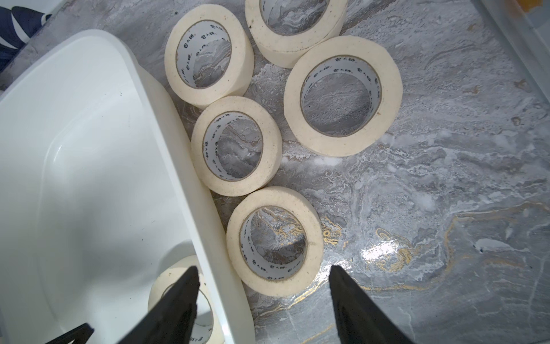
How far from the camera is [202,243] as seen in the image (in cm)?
18.5

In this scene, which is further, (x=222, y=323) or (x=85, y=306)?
(x=85, y=306)

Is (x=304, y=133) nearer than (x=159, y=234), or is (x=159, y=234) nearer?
(x=304, y=133)

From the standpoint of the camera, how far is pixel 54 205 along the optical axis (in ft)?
1.156

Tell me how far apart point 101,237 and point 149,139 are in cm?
17.9

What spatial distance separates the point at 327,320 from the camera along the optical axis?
242 millimetres

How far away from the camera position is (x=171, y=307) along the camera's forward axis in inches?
2.71

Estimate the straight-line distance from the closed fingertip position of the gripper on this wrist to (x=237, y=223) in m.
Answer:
0.145

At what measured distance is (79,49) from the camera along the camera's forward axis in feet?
0.780

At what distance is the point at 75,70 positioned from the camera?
0.901ft

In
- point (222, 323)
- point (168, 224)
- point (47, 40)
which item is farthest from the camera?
point (47, 40)

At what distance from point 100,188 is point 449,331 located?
0.513m

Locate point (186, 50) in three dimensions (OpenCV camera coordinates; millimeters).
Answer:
(-110, -151, 264)

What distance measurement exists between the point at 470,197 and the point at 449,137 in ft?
0.206

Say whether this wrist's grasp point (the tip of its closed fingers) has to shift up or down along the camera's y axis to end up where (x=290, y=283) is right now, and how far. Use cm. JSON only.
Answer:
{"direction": "down", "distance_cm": 7.1}

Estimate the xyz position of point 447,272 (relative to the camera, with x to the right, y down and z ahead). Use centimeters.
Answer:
(19.8, 10.6, 21.1)

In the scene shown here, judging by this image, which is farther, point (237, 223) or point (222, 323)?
point (237, 223)

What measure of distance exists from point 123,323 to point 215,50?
424mm

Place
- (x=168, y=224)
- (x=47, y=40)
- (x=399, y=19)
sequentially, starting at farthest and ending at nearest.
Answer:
(x=47, y=40) → (x=168, y=224) → (x=399, y=19)

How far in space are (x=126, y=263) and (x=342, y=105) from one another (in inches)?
15.51

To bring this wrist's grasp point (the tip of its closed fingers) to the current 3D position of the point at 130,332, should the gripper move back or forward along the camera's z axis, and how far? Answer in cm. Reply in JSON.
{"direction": "back", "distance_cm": 3.7}

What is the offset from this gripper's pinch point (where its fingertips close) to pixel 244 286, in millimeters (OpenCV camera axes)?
(-32, 103, 173)

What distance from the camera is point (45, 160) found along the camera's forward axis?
0.359m

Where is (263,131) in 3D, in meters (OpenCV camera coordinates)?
(-0.003, -0.040, 0.226)

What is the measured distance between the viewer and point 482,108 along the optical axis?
20.4 cm

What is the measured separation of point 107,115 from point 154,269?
0.822 ft

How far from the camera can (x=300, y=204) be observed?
0.706 ft
